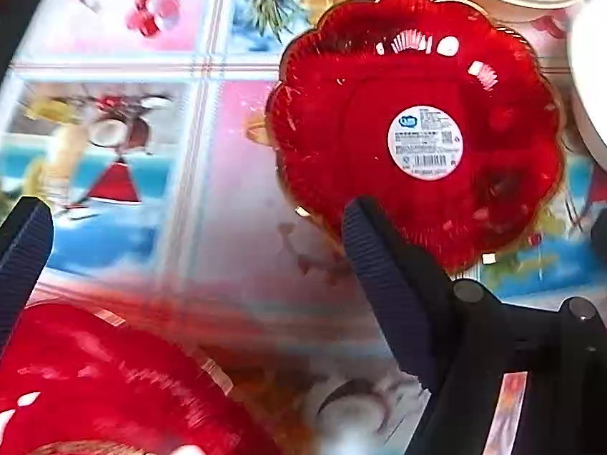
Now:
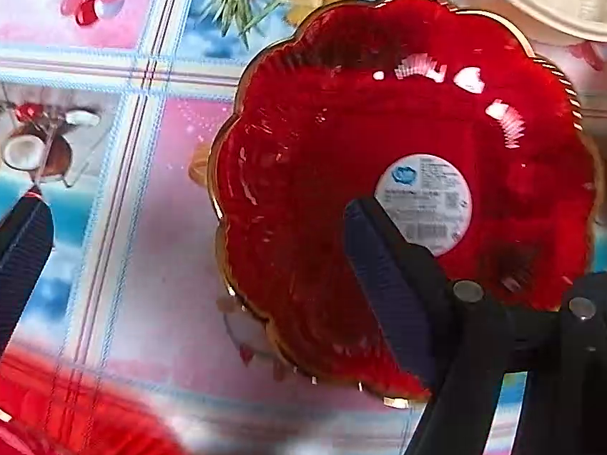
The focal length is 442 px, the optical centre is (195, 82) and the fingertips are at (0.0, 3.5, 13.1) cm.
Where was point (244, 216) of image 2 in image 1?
[294, 163]
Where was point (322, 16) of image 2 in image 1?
[333, 13]
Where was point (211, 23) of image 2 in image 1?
[251, 27]
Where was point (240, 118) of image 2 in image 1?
[281, 93]
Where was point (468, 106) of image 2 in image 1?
[452, 69]
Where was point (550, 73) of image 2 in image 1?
[514, 40]
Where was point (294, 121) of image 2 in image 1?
[322, 92]
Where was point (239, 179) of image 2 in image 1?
[286, 136]
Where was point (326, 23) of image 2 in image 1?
[337, 18]
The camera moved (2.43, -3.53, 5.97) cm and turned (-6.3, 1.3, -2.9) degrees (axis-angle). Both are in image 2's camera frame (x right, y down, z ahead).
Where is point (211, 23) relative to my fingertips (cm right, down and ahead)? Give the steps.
In image 1: (251, 27)
Lens distortion: small
Corrected for the turn = (251, 27) rotated by (6.3, -1.3, 2.9) degrees = (246, -20)
Shift in y = -20 − 23 = -43 px
Pixels from centre = -20 − 82 = -102 px
Depth = (focal length × move down − pixels from centre × move ahead) ÷ shift = (442 × (-3.53) − (-102) × 5.97) ÷ (-43) = (-1560.26 − (-608.94)) ÷ (-43) = -951.32 ÷ (-43) = 22.1 cm
Right of the camera = (x − centre x) × depth ÷ focal length = (211 − 195) × 22.1 ÷ 442 = 0.8 cm
Down from the camera = (y − centre y) × depth ÷ focal length = (23 − 82) × 22.1 ÷ 442 = -3.0 cm
Offset = (right, down, depth) − fingertips = (0.8, -3.0, 22.1) − (0.0, 3.5, 13.1) = (0.8, -6.5, 9.0) cm
Is that point where the fingertips would close? no
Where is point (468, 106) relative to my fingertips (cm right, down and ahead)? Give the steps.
In image 1: (452, 69)
Lens distortion: noticeable, but triangulation still works here
Corrected for the turn = (452, 69) rotated by (6.3, -1.3, 2.9) degrees = (442, 33)
Shift in y = 33 − 106 = -73 px
Pixels from centre = 33 − 82 = -49 px
Depth = (focal length × move down − pixels from centre × move ahead) ÷ shift = (442 × (-3.53) − (-49) × 5.97) ÷ (-73) = (-1560.26 − (-292.53)) ÷ (-73) = -1267.73 ÷ (-73) = 17.4 cm
Right of the camera ≈ 12.5 cm
Down from the camera ≈ 1.1 cm
Offset = (right, down, depth) − fingertips = (12.5, 1.1, 17.4) − (0.0, 3.5, 13.1) = (12.5, -2.4, 4.3) cm
Is that point where the fingertips would close? no
